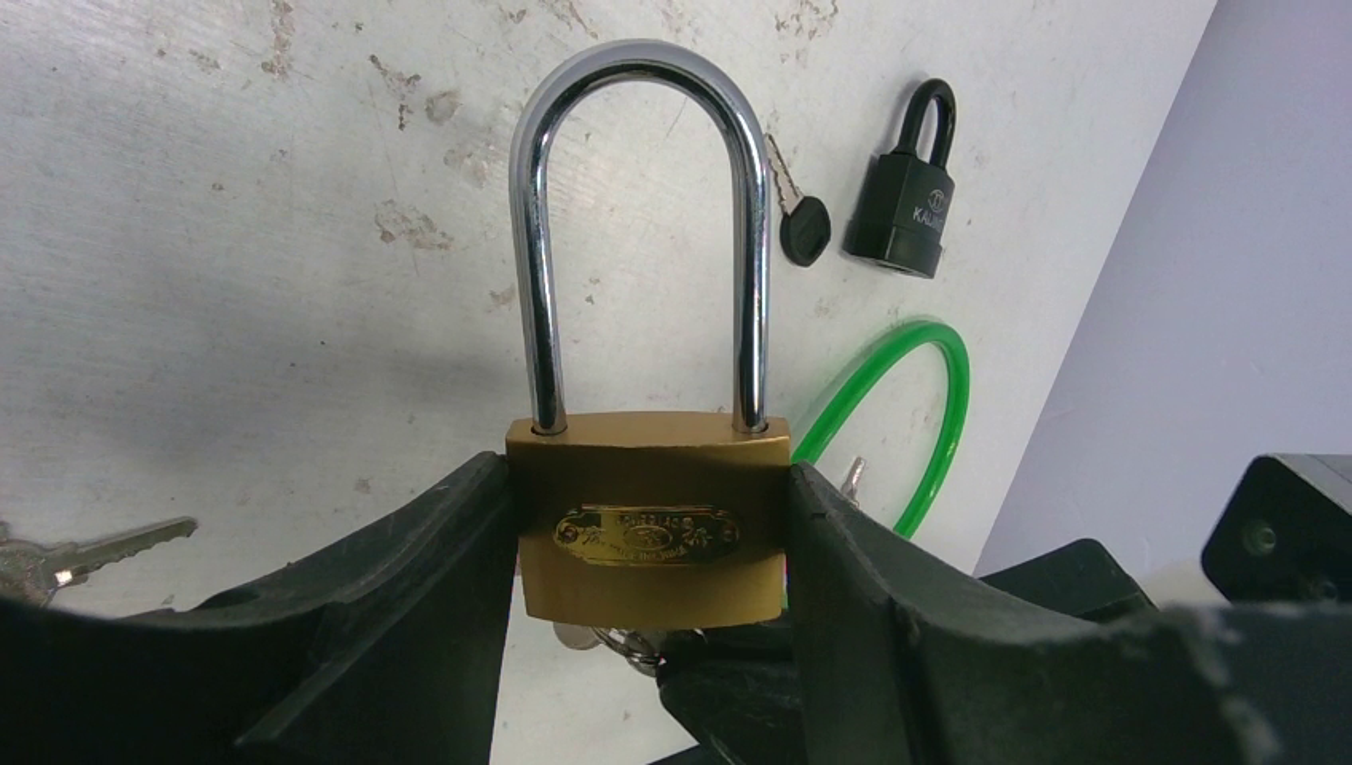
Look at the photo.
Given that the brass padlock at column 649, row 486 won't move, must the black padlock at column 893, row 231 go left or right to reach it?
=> left
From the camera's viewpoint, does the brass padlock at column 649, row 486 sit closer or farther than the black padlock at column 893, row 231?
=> closer
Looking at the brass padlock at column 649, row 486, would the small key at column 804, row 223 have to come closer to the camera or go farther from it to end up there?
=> closer
